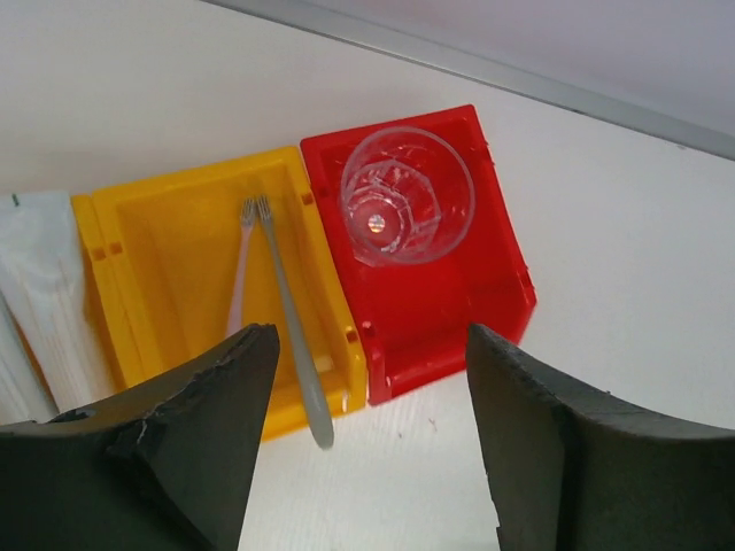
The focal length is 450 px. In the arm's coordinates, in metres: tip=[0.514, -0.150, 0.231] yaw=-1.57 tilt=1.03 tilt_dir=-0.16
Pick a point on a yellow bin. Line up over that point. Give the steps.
Yellow bin: pixel (159, 235)
Going straight down, the gripper lands at: (308, 335)
Error right in the picture ~ -0.104 m
Error up in the picture ~ 0.069 m
Picture right, in the arm's axes = (cos(yaw), sin(yaw)) = (cos(-1.57), sin(-1.57)) = (0.001, -1.000)
Picture up, in the arm's axes = (-sin(yaw), cos(yaw)) = (1.000, 0.001)
Move = error right * picture right + error up * picture up = -0.104 * (0.001, -1.000) + 0.069 * (1.000, 0.001) = (0.069, 0.104) m
Target = tip + move = (0.514, -0.150) + (0.069, 0.104) = (0.583, -0.046) m
Length of the move = sqrt(0.069**2 + 0.104**2) = 0.125 m
Already lined up (within 0.02 m)? 0.125 >= 0.02, so no
